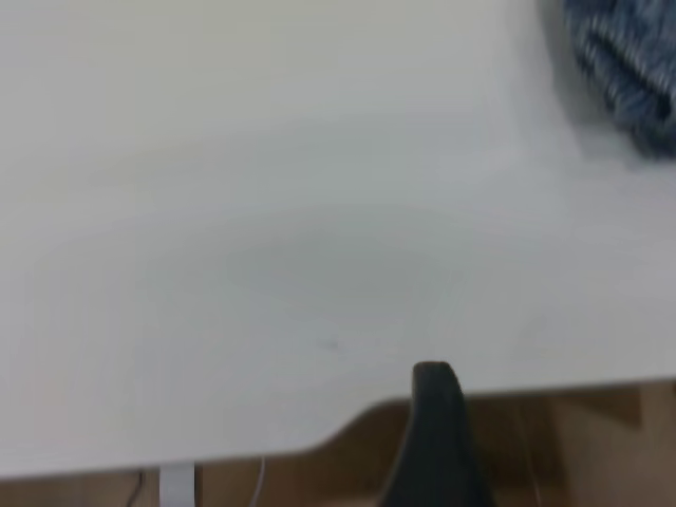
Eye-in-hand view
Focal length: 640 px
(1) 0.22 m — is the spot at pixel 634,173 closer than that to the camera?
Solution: No
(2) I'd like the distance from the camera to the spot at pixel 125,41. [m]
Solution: 0.547 m
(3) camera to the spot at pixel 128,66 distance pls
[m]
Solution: 0.537 m
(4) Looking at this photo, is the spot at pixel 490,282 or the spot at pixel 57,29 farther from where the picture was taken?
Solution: The spot at pixel 57,29
